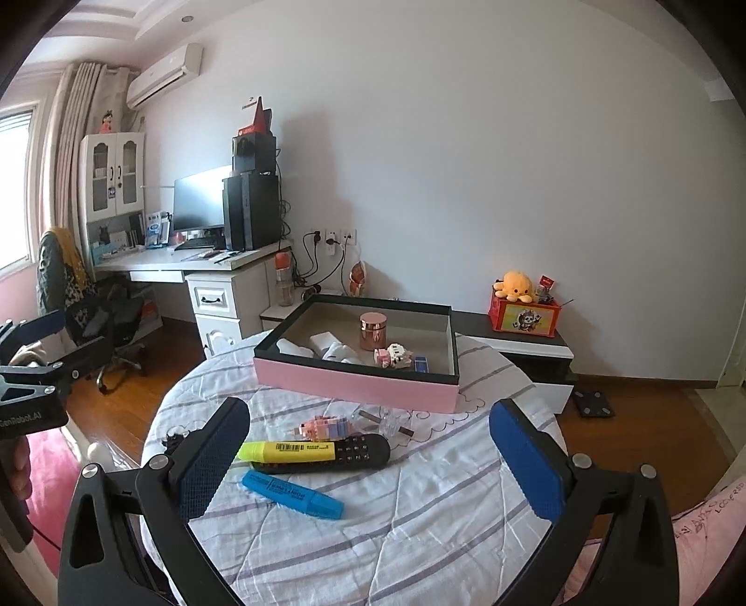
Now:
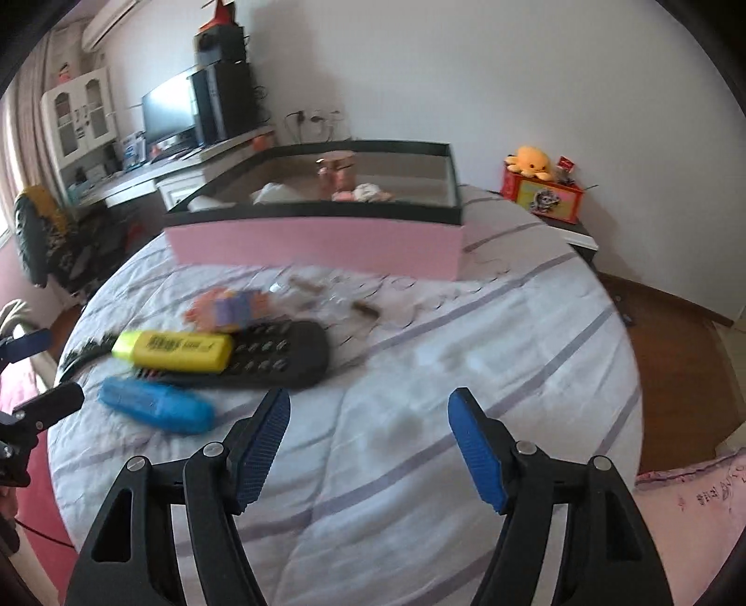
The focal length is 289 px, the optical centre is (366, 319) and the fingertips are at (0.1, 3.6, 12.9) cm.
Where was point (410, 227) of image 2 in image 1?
[430, 386]
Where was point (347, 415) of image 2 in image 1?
[402, 482]
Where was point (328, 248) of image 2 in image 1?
[376, 393]
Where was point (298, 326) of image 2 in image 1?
[369, 438]
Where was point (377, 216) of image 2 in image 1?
[409, 379]
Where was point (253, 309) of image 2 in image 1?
[348, 430]
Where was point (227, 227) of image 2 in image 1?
[306, 370]
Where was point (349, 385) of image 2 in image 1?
[401, 468]
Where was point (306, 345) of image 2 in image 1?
[377, 448]
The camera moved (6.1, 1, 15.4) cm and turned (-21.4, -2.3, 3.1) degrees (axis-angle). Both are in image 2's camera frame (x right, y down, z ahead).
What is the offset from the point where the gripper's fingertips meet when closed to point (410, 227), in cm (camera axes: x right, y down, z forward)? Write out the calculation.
Same point in image 1: (430, 386)
Lens distortion: too large to triangulate
Depth: about 18.3 cm
Right of the camera: about 2.9 cm
Down from the camera: about -6.1 cm
Offset = (right, down, depth) - fingertips = (2.9, -6.1, 18.3) - (0.1, 3.6, 12.9) = (2.8, -9.7, 5.4) cm
Between the fingers? no
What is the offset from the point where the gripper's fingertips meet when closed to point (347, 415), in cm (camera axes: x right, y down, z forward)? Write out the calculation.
Same point in image 1: (402, 482)
Lens distortion: too large to triangulate
Depth: about 13.5 cm
Right of the camera: about -0.9 cm
Down from the camera: about 4.7 cm
Offset = (right, down, depth) - fingertips = (-0.9, 4.7, 13.5) - (0.1, 3.6, 12.9) = (-1.0, 1.1, 0.6) cm
Between the fingers? maybe
